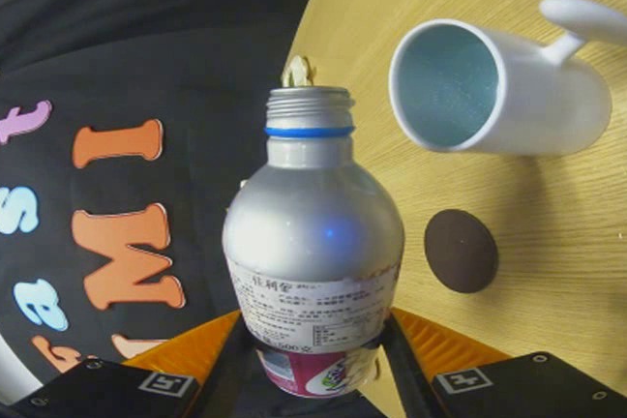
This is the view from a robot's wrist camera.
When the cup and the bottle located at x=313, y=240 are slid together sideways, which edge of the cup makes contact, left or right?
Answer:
left
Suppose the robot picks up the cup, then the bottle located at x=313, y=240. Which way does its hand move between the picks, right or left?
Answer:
left
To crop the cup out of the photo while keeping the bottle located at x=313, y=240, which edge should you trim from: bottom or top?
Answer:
top
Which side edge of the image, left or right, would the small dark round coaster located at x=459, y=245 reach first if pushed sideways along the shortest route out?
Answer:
right
